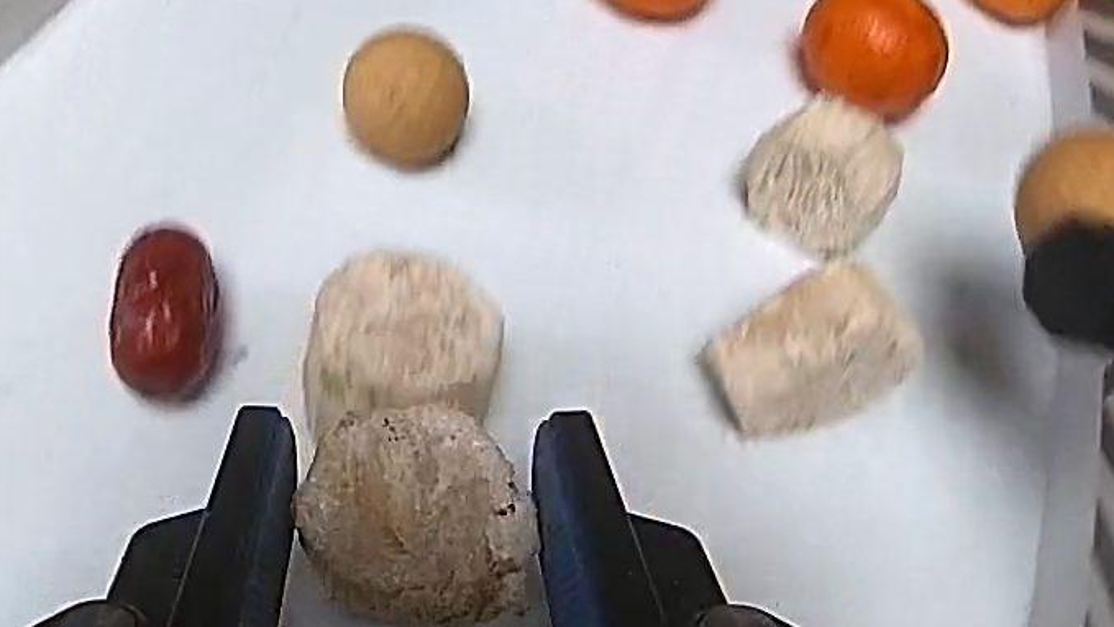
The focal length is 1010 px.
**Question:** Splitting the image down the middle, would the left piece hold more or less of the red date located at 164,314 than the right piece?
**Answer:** more

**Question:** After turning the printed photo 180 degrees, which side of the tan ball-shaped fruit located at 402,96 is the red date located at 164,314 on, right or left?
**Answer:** right

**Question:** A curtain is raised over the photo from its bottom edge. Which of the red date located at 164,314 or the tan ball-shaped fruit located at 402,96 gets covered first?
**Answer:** the red date

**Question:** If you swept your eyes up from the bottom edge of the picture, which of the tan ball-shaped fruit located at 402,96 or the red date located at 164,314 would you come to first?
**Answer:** the red date

